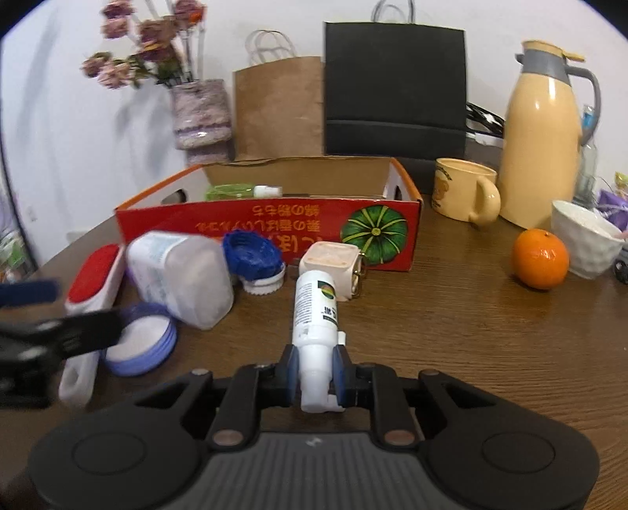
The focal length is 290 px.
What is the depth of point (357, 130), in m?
0.458
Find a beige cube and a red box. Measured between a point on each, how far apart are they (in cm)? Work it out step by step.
Beige cube: pixel (331, 264), depth ≈ 22.4 cm
Red box: pixel (271, 226), depth ≈ 26.1 cm
Gap in the image plane ≈ 6.4 cm
Depth gap = 26.1 - 22.4 = 3.7 cm
Distance = √(gap in the image plane² + depth gap²) = √(6.4² + 3.7²) = 7.4 cm
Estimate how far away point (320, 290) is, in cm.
17.3
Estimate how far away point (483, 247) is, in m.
0.308
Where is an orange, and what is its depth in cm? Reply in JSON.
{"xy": [541, 259], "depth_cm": 21.3}
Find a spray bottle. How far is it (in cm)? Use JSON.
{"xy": [315, 314], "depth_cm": 15.5}
